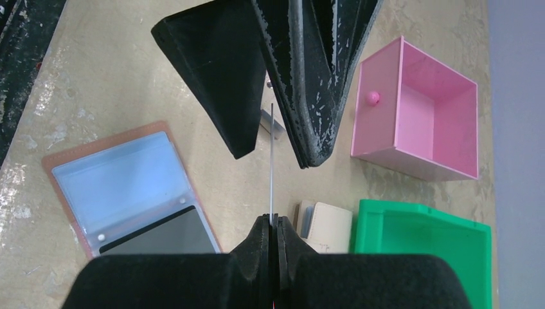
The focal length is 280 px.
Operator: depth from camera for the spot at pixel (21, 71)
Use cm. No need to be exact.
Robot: 24 centimetres.
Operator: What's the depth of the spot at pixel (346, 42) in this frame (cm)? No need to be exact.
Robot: 11 centimetres.
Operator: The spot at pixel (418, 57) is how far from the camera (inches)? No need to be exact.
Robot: 15 inches.
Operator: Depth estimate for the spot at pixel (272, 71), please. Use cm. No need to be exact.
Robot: 10 centimetres.
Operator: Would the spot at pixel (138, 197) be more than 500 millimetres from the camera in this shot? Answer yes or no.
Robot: No.
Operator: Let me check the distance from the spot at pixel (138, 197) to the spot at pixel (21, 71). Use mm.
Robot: 146 millimetres.
